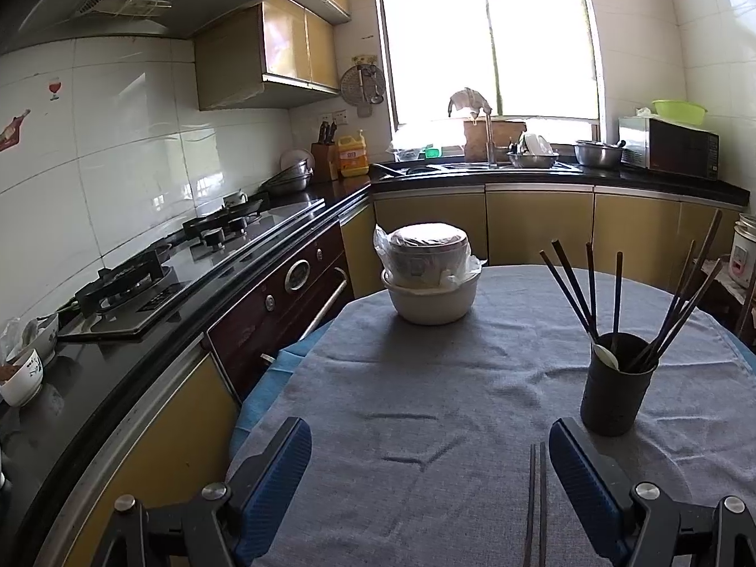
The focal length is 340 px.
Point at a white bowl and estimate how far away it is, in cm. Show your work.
Position in the image: (417, 306)
Opposite edges: (390, 297), (473, 299)
Size in pixels = sqrt((473 - 390)**2 + (299 - 297)**2) = 83 px
Real size ~ 14.7 cm
Depth = focal length * real size / size in pixels = 340 * 14.7 / 83 = 60.2 cm
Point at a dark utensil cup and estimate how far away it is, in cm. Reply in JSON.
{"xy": [611, 396], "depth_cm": 32.9}
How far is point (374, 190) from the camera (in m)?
1.202
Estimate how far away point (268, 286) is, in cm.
57.6
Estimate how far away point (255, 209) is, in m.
0.837
